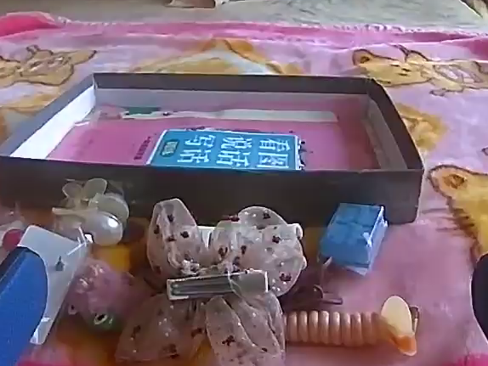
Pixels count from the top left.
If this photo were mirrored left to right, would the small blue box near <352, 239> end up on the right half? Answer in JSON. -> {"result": "no"}
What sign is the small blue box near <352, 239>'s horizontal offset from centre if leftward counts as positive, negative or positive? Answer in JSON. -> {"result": "negative"}
